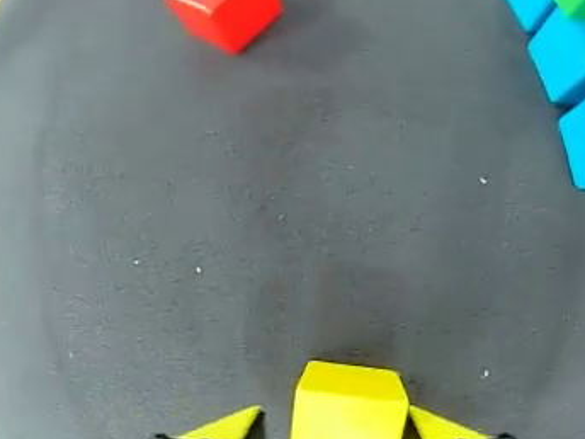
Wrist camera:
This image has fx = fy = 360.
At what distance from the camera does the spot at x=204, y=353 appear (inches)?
Roughly 4.7 in.
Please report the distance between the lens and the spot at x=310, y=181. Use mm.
122 mm from the camera.
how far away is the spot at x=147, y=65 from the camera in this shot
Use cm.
I'd say 14.4 cm.
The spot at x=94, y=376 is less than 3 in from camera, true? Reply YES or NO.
NO.
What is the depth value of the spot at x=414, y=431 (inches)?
Its depth is about 3.2 in.
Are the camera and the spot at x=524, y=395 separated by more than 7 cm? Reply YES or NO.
YES.
